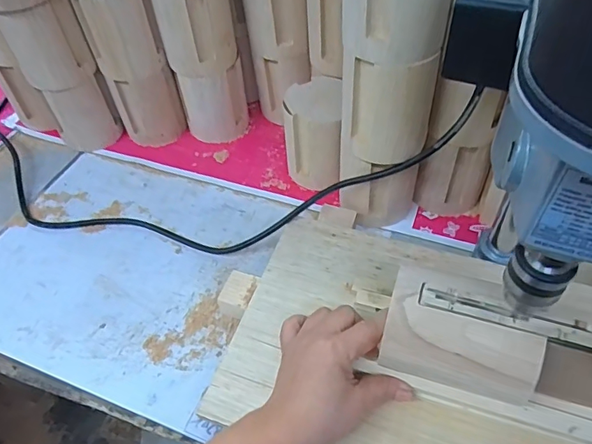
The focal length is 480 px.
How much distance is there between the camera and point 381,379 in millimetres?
358

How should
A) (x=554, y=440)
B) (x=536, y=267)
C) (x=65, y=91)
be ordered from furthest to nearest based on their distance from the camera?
1. (x=65, y=91)
2. (x=554, y=440)
3. (x=536, y=267)

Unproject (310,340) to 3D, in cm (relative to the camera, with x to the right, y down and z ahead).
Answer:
(1.1, 8.7, 35.5)

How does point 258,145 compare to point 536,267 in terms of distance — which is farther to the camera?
point 258,145

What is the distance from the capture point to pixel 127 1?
491mm

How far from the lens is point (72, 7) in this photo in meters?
0.50

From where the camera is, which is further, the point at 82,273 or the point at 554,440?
the point at 82,273

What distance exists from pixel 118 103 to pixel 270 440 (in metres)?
0.45

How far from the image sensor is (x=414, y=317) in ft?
1.06

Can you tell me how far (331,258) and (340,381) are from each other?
15.1 cm

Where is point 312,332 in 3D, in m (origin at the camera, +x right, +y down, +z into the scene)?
(0.012, 0.083, 0.366)

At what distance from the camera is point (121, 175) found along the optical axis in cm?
59.1

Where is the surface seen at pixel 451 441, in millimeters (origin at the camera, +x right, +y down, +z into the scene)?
(114, 160, 351)

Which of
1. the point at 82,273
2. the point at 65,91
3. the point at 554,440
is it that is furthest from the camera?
the point at 65,91

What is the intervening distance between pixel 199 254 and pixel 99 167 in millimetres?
196

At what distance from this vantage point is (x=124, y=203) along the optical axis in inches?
22.26

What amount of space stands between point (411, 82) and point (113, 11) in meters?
0.31

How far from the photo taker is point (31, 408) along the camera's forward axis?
108.9cm

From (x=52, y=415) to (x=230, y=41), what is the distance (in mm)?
967

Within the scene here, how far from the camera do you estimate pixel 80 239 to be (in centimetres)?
53.5

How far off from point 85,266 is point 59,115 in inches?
8.11

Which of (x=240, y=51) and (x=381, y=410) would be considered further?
(x=240, y=51)

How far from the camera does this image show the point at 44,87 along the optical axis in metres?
0.55
